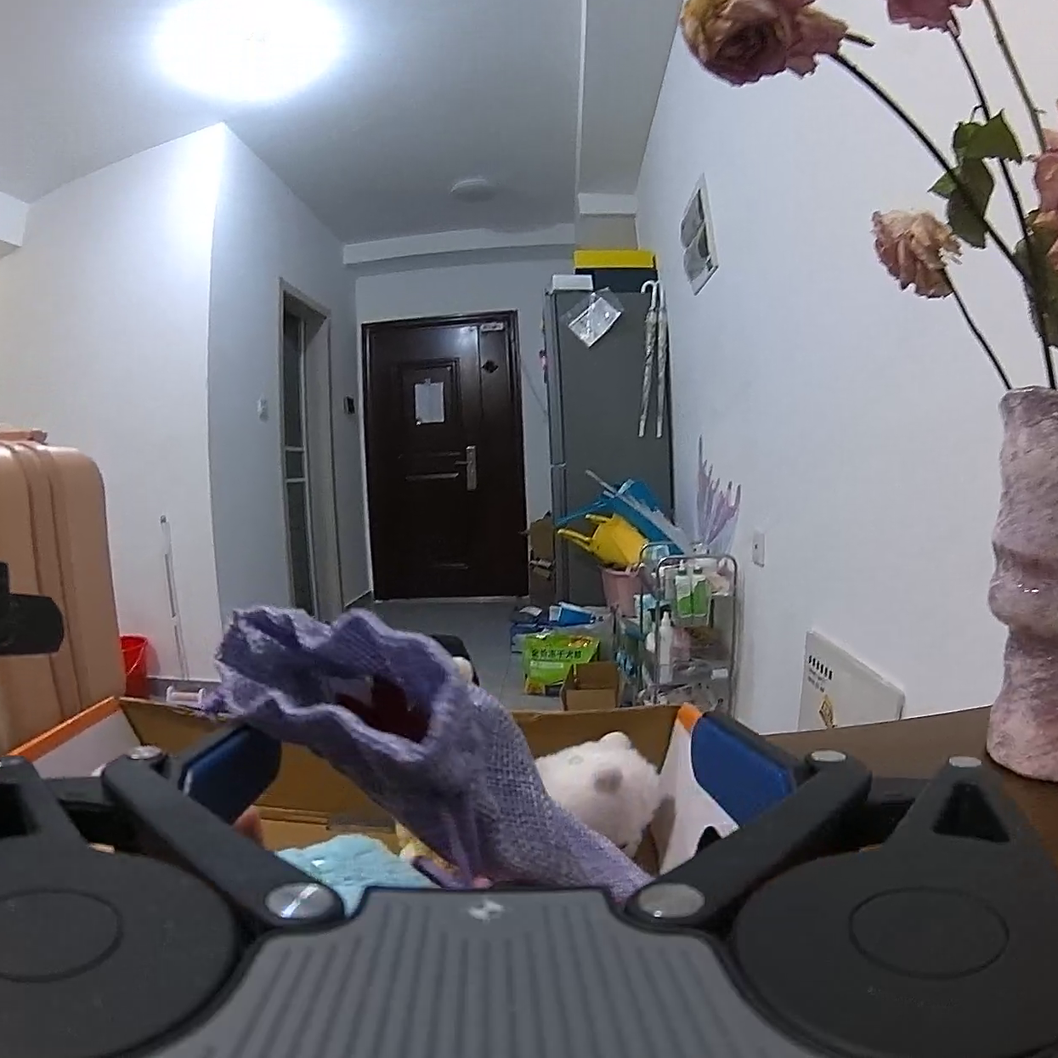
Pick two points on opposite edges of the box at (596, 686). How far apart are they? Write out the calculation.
True size ≈ 19.5 cm
Edge pixels: (562, 686), (621, 686)
Size in pixels = 621 − 562 = 59 px
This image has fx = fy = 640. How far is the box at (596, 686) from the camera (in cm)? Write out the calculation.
Distance from the camera = focal length × true size ÷ size in pixels = 640 × 19.5 ÷ 59 = 211.5 cm
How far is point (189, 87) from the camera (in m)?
1.894
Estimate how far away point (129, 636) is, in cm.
261.2
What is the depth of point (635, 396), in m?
2.734
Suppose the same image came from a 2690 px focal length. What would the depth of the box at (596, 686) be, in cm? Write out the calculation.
Distance from the camera = focal length × true size ÷ size in pixels = 2690 × 19.5 ÷ 59 = 889.1 cm
